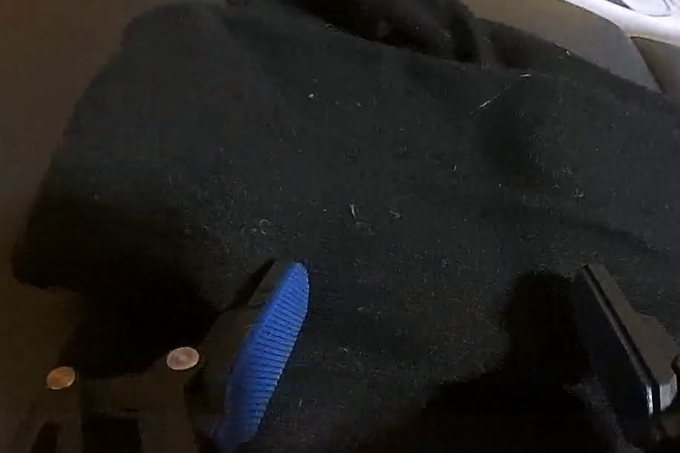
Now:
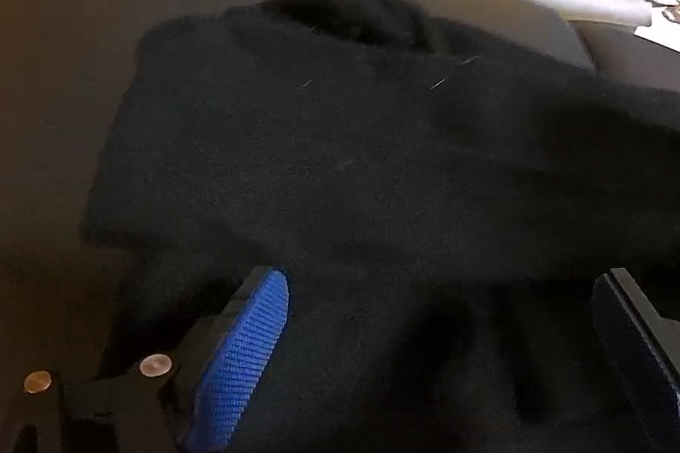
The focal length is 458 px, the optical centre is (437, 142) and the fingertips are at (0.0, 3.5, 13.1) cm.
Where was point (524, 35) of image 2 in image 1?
[583, 49]
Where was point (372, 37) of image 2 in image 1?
[405, 37]
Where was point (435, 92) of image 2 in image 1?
[488, 109]
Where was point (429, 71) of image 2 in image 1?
[477, 85]
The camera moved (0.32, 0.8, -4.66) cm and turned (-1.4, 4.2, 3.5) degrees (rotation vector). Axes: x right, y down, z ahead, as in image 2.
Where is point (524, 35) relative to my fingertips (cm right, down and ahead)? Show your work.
Match in image 1: (583, 49)
Lens distortion: too large to triangulate
Depth by eye ≈ 33.7 cm
Right of the camera ≈ 6.6 cm
Down from the camera ≈ -8.1 cm
Offset = (right, down, depth) − fingertips = (6.6, -8.1, 33.7) − (0.0, 3.5, 13.1) = (6.6, -11.6, 20.6) cm
Between the fingers? no
